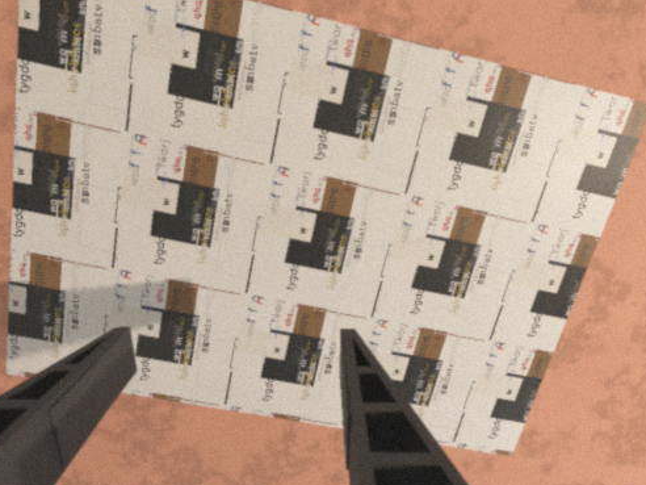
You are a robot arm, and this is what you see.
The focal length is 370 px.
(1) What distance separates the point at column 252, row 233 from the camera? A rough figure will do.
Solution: 0.19 metres
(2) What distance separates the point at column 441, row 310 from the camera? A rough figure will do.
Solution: 0.21 metres
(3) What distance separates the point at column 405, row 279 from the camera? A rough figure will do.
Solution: 0.20 metres
